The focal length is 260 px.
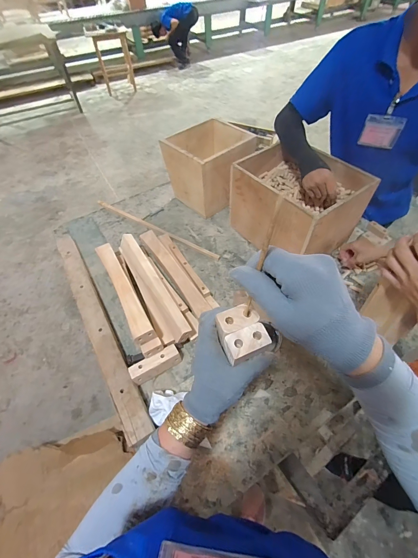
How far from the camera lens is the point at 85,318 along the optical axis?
0.710 m

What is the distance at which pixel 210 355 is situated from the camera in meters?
0.314

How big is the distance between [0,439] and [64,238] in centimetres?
117.7

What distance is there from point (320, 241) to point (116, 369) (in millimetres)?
630

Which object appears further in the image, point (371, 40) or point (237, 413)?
point (371, 40)

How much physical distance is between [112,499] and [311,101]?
1080mm

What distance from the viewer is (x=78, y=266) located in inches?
32.13

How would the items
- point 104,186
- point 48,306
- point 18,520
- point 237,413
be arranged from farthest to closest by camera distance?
point 104,186, point 48,306, point 18,520, point 237,413

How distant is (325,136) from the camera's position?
2.850 ft

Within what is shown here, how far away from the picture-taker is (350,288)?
2.522ft

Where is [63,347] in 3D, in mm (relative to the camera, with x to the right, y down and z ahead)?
(-879, 417, 1561)

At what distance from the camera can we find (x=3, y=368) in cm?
152.1

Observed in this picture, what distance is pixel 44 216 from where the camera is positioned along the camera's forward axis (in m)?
2.358

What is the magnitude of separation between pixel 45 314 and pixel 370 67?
6.604ft

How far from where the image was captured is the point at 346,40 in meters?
0.717

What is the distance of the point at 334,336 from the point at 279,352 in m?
0.491

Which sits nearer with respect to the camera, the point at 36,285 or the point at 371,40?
the point at 371,40

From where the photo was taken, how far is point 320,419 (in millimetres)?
578

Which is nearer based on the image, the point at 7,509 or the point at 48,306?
the point at 7,509

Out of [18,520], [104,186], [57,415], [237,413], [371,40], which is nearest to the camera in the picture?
[237,413]

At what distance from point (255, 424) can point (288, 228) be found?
498 millimetres

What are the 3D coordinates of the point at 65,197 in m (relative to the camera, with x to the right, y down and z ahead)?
(-1.369, -0.779, 2.450)

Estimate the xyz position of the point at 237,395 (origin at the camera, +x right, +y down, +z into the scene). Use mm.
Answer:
(35, 139, 308)
